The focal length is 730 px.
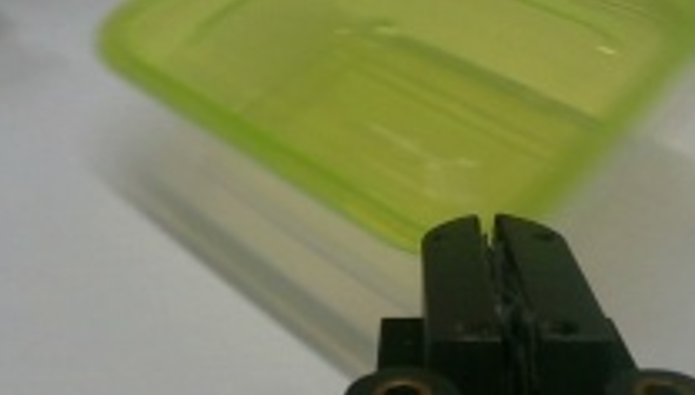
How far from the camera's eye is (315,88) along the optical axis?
0.267 metres

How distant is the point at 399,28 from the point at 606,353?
8.67 inches

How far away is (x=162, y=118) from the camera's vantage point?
0.274 metres

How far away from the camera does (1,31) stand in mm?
333

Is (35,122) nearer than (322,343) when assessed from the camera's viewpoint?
No

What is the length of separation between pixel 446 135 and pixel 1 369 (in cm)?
14.9

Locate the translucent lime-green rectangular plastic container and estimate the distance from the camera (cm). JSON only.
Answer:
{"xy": [422, 65], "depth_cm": 26.5}

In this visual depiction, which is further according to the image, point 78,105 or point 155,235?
point 78,105

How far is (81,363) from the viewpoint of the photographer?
0.690ft

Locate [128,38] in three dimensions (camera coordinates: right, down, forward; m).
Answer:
(-0.062, -0.045, 0.220)

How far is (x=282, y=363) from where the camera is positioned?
0.645ft

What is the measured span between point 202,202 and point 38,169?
6.7cm

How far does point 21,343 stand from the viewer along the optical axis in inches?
8.62

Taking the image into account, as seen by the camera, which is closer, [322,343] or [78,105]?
[322,343]

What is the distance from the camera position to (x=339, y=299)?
0.677 feet

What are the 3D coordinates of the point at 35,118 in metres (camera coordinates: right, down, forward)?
(-0.115, -0.029, 0.287)

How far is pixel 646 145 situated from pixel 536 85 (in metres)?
0.044

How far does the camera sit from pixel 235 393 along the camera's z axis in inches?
7.63
